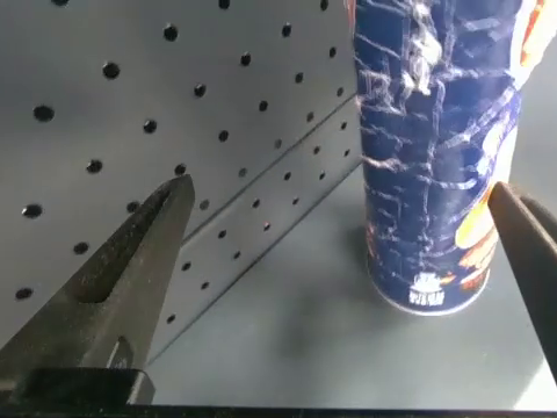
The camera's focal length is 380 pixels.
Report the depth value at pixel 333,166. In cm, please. around 25.0 cm
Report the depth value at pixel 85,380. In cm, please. around 6.8 cm
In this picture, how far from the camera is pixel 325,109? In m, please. around 0.215 m
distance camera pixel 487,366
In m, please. around 0.178 m
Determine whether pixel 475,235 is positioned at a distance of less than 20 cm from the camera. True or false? true
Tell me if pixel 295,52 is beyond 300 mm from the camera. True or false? false
